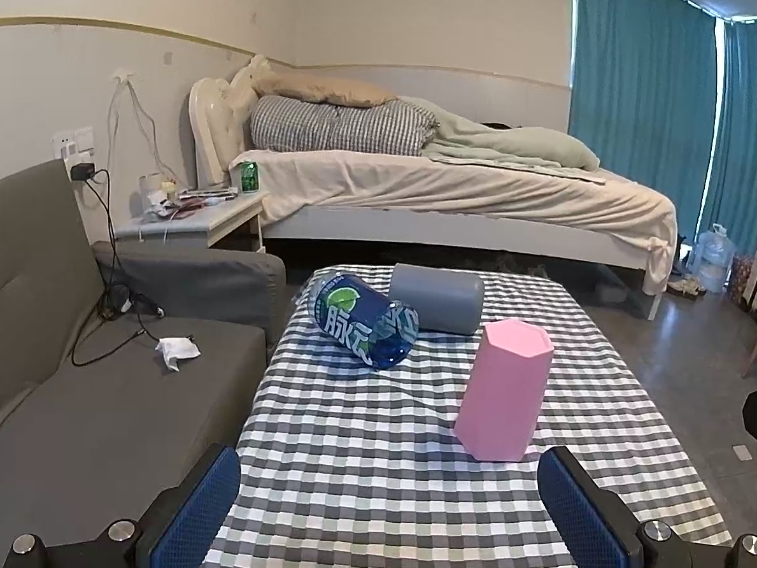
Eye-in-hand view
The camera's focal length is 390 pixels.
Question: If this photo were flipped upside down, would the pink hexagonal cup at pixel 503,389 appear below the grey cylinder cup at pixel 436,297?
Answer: no

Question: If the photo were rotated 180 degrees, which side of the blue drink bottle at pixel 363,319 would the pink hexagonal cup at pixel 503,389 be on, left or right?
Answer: left

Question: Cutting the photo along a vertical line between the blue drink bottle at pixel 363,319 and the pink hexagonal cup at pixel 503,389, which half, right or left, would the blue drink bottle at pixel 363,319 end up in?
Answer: left

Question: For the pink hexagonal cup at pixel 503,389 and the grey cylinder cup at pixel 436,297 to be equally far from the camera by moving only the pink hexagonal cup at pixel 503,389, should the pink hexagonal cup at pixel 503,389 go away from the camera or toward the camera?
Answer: away from the camera

